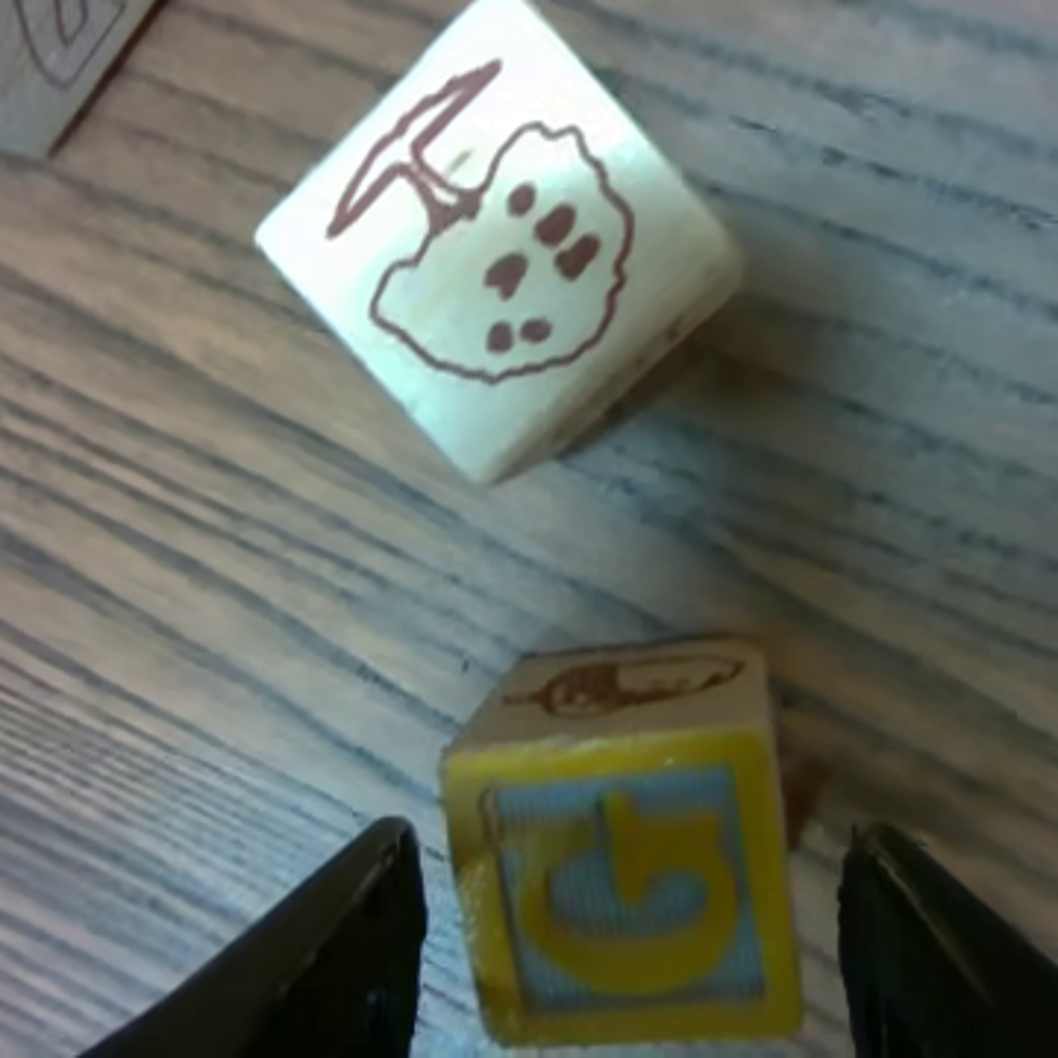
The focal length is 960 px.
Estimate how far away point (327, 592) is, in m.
0.116
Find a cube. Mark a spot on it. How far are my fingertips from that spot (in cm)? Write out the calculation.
Where the fingertips would meet: at (624, 874), depth ≈ 9.5 cm
Cube: at (506, 254), depth ≈ 7.8 cm
Forward = object depth - fingertip depth = 7.8 - 9.5 = -1.7 cm
Right of the fingertips ≈ -1.0 cm
Down from the fingertips ≈ -5.7 cm
Distance = √(forward² + right² + down²) = √((-1.7)² + (-1.0)² + (-5.7)²) = 6.0 cm
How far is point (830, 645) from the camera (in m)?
0.110
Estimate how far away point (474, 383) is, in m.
0.080
